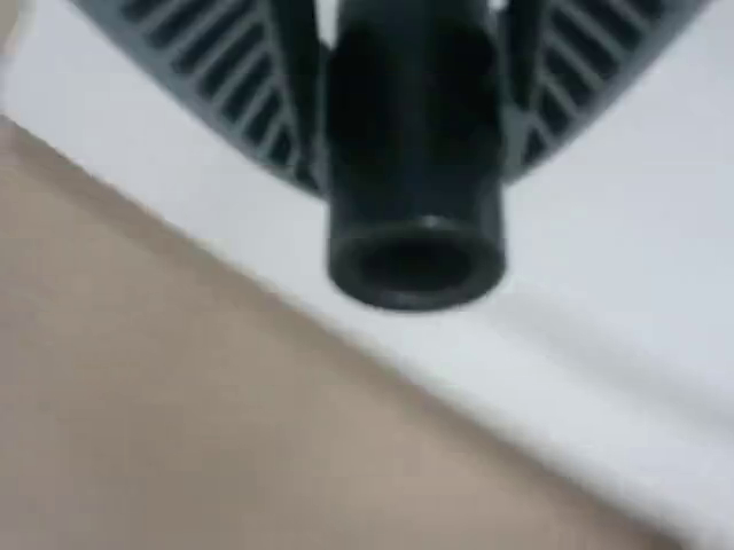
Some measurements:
[request] Point to a black sleeve, then give the depth in meters.
[reply] (415, 172), 0.075 m
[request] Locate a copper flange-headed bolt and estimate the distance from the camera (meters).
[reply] copper flange-headed bolt not found
